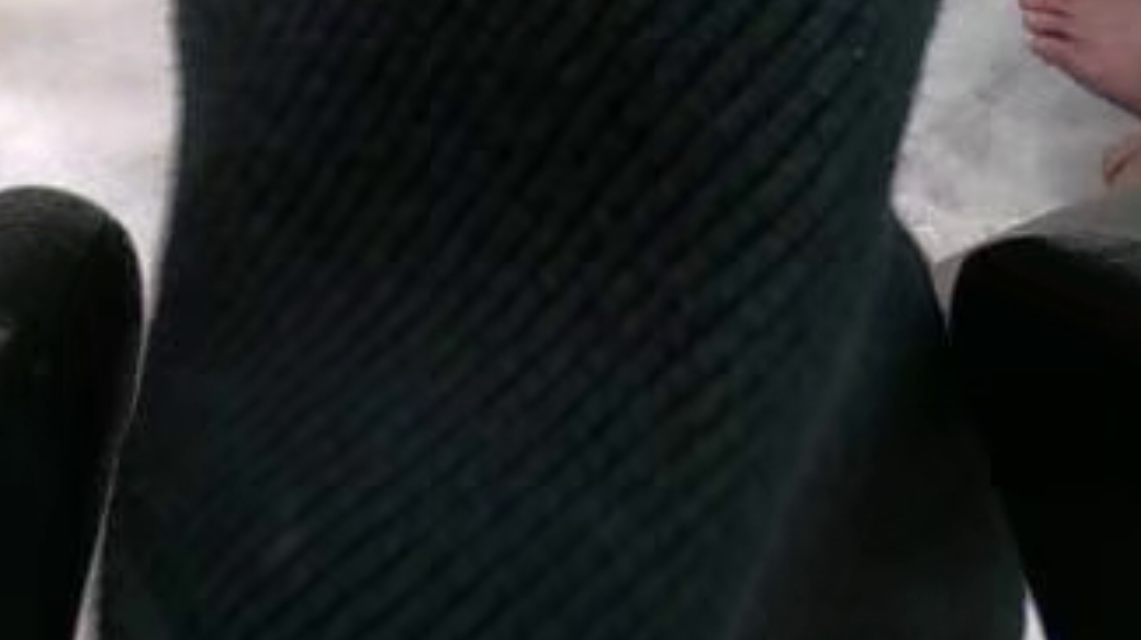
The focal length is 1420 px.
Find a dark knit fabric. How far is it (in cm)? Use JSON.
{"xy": [551, 47], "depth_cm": 6.2}
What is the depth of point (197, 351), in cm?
6.7
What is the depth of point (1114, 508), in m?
0.081
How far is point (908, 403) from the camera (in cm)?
9.0
